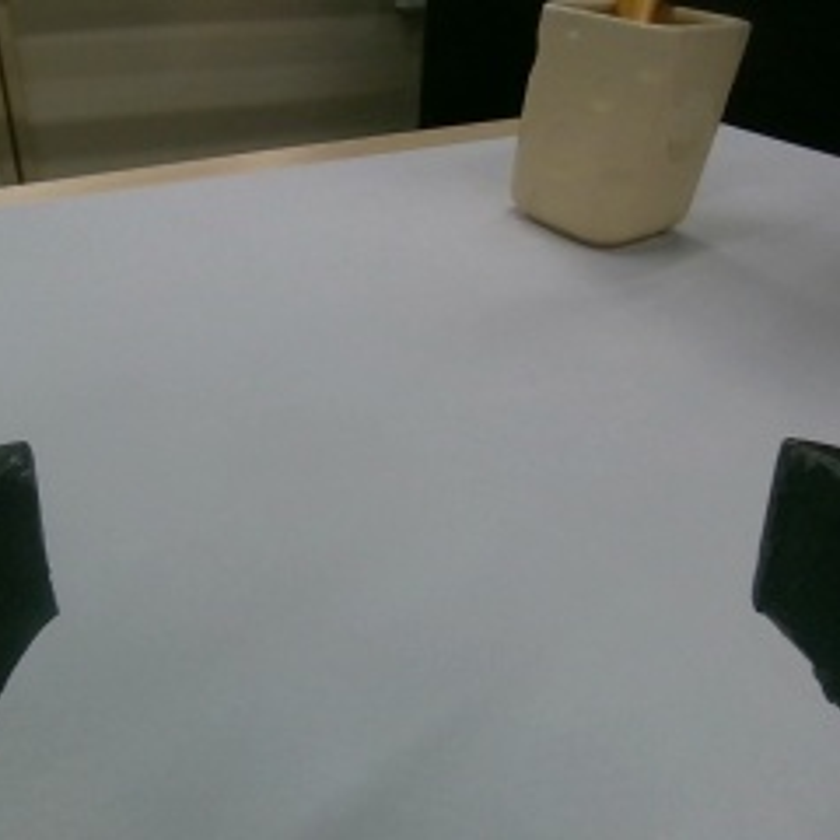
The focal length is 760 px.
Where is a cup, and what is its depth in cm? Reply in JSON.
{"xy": [631, 120], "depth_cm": 36.4}
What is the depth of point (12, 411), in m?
0.261
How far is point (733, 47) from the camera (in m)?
0.367
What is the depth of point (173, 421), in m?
0.261
